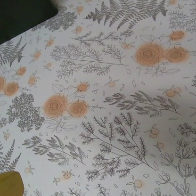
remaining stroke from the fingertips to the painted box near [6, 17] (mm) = 331
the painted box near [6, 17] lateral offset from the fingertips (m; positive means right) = -0.204
